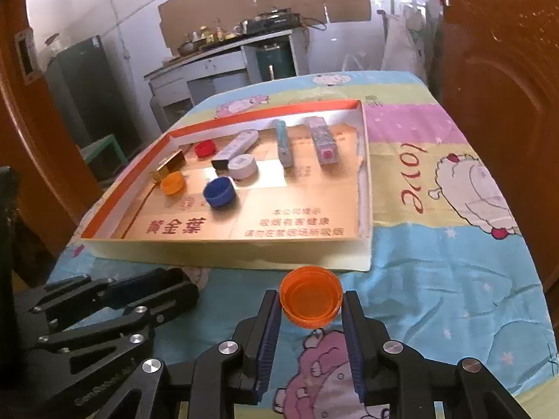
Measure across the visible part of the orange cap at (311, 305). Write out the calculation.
True size ≈ 3.1 cm
Edge pixels: (311, 266), (311, 328)
Size in the image = 328 - 266 = 62 px
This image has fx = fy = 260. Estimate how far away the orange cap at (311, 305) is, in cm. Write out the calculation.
Distance from the camera = focal length * true size / size in the image = 260 * 3.1 / 62 = 13.0 cm
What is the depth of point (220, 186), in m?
0.240
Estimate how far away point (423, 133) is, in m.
0.281
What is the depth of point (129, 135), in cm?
215.9
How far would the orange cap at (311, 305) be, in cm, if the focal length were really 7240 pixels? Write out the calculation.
Distance from the camera = focal length * true size / size in the image = 7240 * 3.1 / 62 = 362.0 cm
